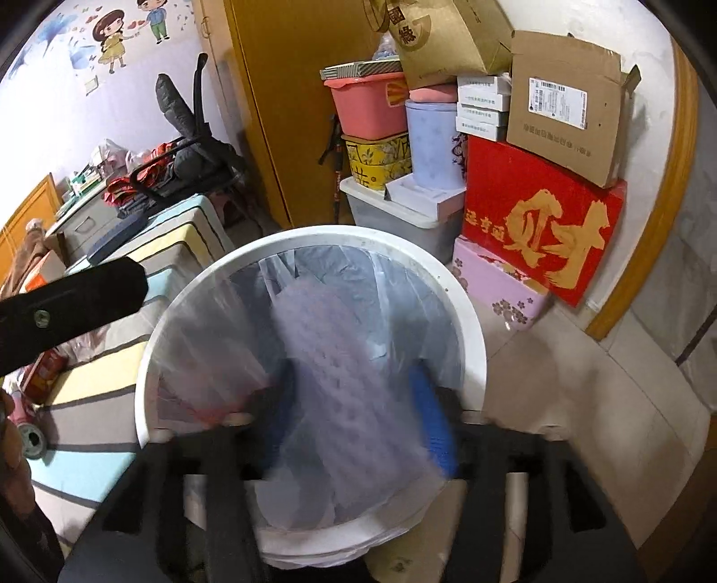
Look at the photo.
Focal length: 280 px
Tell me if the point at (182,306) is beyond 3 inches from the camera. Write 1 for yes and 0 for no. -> 1
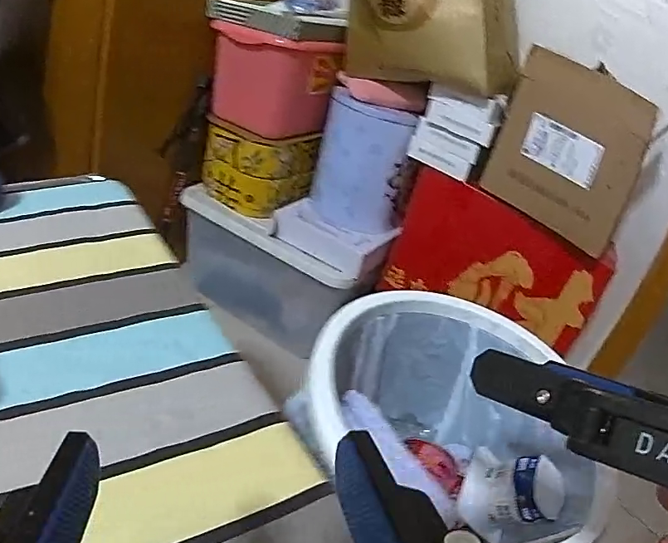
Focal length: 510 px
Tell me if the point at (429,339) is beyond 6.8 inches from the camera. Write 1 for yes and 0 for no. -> 1
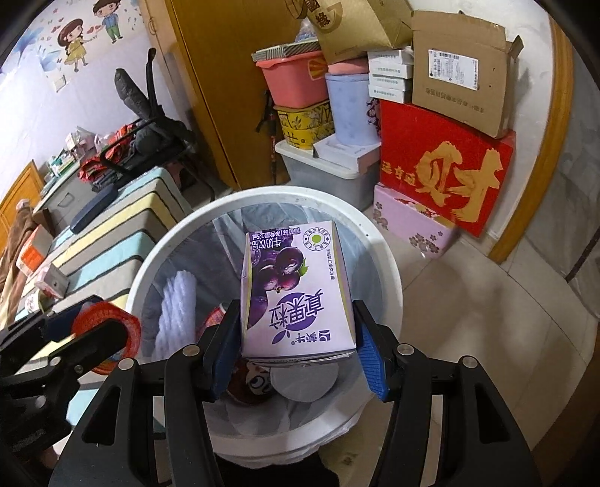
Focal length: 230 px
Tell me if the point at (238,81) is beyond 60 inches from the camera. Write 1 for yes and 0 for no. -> 0
